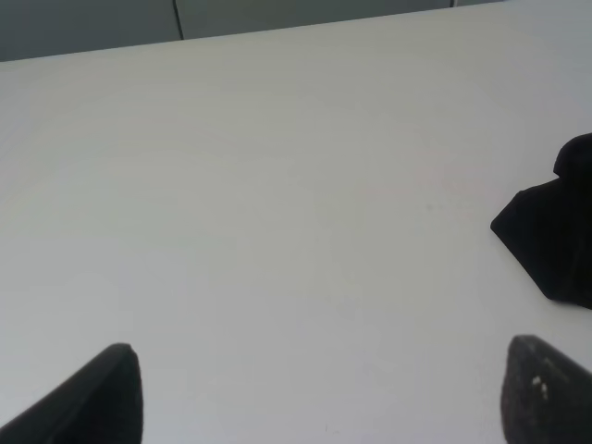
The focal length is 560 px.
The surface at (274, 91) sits 584 millimetres from the camera.
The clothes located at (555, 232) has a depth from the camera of 418 millimetres.
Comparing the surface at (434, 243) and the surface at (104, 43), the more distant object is the surface at (104, 43).
